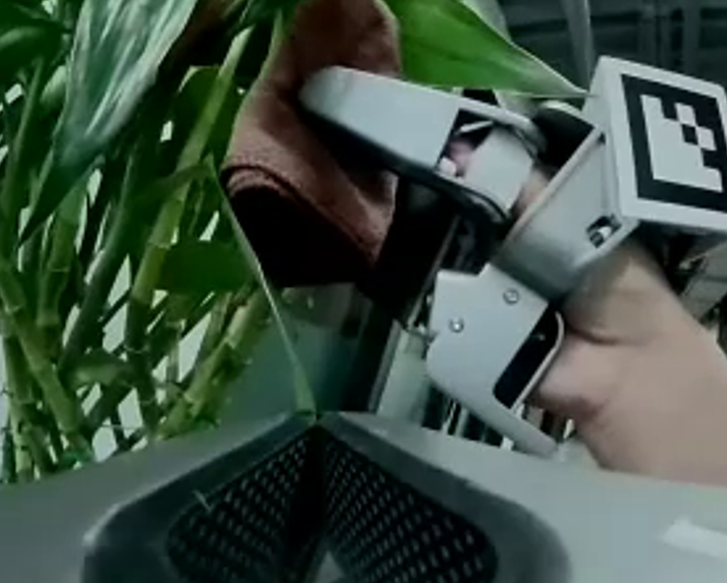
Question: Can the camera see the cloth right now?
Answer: yep

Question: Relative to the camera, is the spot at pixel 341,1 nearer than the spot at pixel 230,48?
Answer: yep

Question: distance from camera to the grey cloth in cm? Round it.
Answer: not in frame

